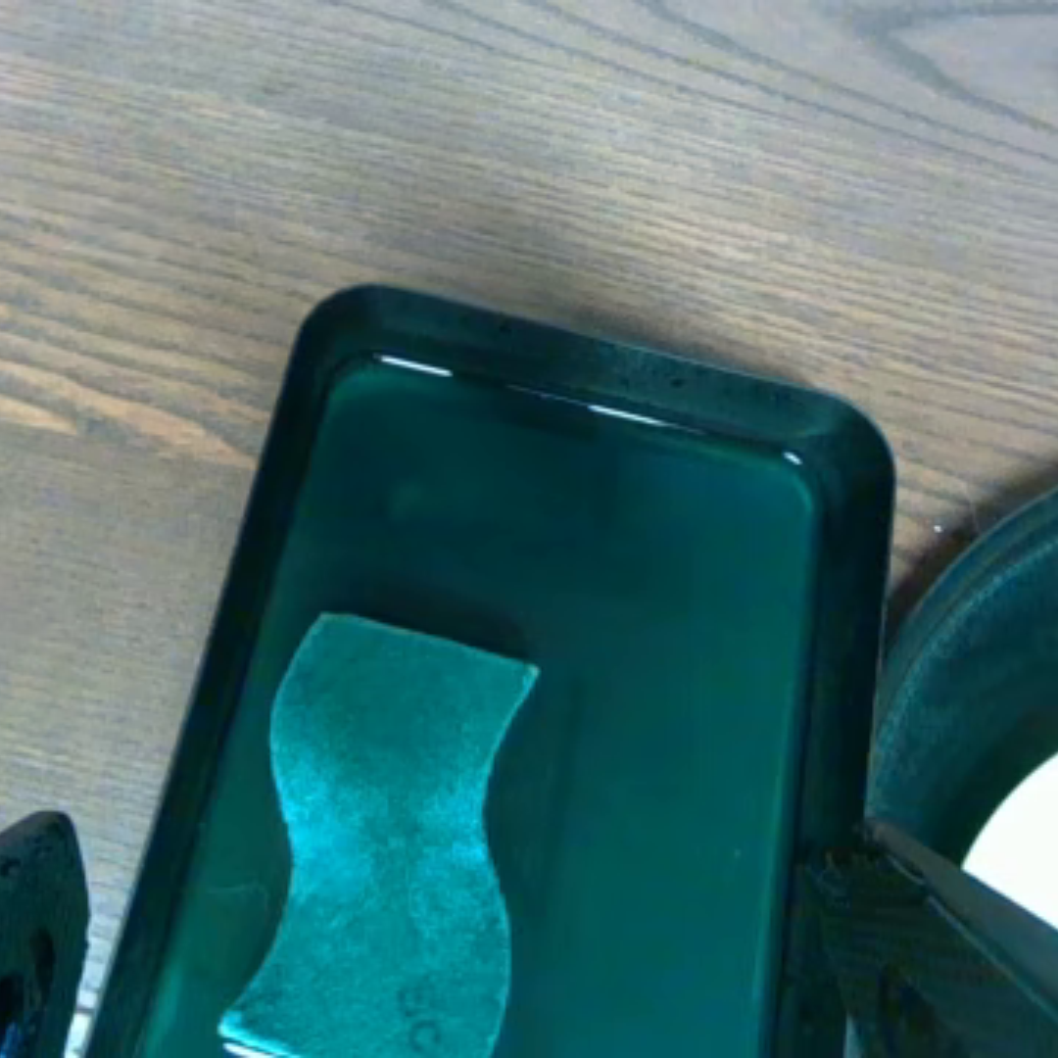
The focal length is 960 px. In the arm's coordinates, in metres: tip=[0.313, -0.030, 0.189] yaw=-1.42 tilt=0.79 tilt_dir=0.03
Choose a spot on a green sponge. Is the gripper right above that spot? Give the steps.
Green sponge: pixel (383, 974)
Spot straight below the gripper: (380, 857)
Gap right in the image ≈ 0.002 m
Gap up in the image ≈ -0.030 m
Image right, in the arm's axes = (cos(yaw), sin(yaw)) = (cos(-1.42), sin(-1.42)) = (0.150, -0.989)
Image up, in the arm's axes = (-sin(yaw), cos(yaw)) = (0.989, 0.150)
Move = gap right × image right + gap up × image up = 0.002 × (0.150, -0.989) + (-0.030) × (0.989, 0.150) = (-0.029, -0.006) m
Target = tip + move = (0.313, -0.030) + (-0.029, -0.006) = (0.284, -0.036) m
Distance to move = √((-0.029)² + (-0.006)²) = 0.030 m
Lined up (within 0.02 m)? 0.030 ≥ 0.02, so no
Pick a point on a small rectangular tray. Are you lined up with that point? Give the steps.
Small rectangular tray: pixel (559, 498)
Spot straight below the gripper: (380, 857)
Gap right in the image ≈ 0.058 m
Gap up in the image ≈ 0.114 m
Image right, in the arm's axes = (cos(yaw), sin(yaw)) = (cos(-1.42), sin(-1.42)) = (0.150, -0.989)
Image up, in the arm's axes = (-sin(yaw), cos(yaw)) = (0.989, 0.150)
Move = gap right × image right + gap up × image up = 0.058 × (0.150, -0.989) + 0.114 × (0.989, 0.150) = (0.121, -0.040) m
Target = tip + move = (0.313, -0.030) + (0.121, -0.040) = (0.434, -0.070) m
Distance to move = √(0.121² + (-0.040)²) = 0.127 m
Lined up (within 0.02 m)? 0.127 ≥ 0.02, so no
